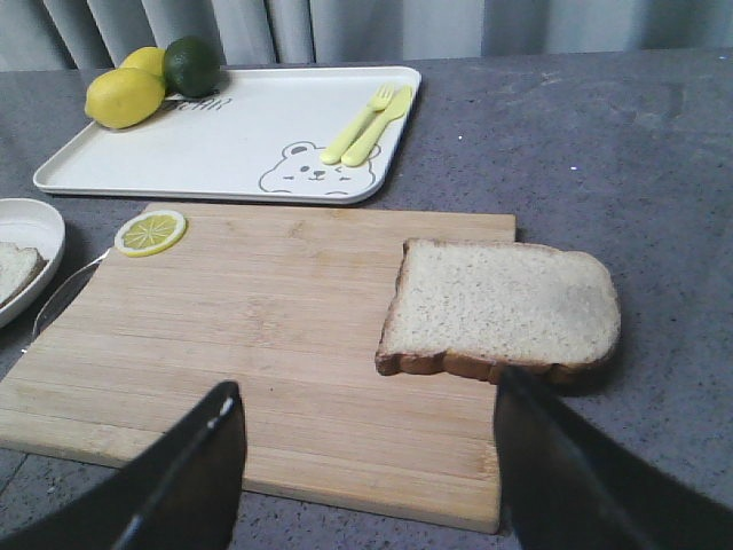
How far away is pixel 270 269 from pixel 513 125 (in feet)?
0.992

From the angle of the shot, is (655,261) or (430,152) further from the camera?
(430,152)

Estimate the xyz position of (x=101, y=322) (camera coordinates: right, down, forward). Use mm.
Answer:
(-187, 43, 405)

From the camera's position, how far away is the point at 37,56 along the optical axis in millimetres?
858

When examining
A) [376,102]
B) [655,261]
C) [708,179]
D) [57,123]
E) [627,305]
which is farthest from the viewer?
[57,123]

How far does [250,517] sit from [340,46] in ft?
2.040

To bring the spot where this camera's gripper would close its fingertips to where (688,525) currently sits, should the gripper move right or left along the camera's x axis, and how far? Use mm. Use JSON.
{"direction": "right", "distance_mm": 33}

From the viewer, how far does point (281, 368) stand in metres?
0.354

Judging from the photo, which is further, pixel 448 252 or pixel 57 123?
pixel 57 123

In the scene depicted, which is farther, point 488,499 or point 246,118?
point 246,118

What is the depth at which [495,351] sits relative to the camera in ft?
1.055

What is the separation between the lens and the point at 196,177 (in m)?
0.569

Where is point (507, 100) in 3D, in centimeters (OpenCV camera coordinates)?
(15.7, -17.5, 61.3)

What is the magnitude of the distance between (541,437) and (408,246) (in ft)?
1.023

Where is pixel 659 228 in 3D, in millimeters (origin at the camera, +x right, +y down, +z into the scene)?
(224, -25, 430)

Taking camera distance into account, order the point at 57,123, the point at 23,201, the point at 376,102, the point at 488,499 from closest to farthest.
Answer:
the point at 488,499 < the point at 23,201 < the point at 376,102 < the point at 57,123

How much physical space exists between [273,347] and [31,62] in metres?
0.757

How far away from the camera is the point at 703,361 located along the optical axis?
0.337 metres

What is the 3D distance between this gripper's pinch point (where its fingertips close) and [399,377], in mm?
225

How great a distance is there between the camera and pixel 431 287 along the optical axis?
1.200ft

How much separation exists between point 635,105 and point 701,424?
368 millimetres

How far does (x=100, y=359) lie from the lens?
0.380 meters

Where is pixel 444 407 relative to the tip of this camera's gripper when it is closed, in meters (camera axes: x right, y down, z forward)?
(0.043, 0.050, 0.202)

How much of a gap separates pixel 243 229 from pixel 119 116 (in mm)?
287

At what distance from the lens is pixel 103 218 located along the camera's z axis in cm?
53.8

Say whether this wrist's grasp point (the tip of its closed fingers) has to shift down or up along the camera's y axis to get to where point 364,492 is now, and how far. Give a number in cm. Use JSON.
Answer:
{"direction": "down", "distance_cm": 8.5}

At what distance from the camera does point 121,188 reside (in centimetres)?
54.9
